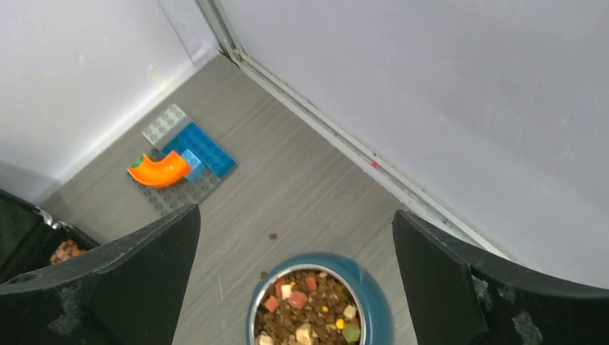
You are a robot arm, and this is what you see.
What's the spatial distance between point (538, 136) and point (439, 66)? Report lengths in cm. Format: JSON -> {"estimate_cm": 8.7}
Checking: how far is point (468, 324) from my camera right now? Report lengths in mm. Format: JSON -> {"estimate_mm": 84}
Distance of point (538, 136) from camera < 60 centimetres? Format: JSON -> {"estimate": true}
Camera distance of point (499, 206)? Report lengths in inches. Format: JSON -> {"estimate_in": 13.7}
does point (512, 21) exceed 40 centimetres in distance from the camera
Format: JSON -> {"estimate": false}
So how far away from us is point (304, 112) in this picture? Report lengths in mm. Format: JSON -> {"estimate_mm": 533}
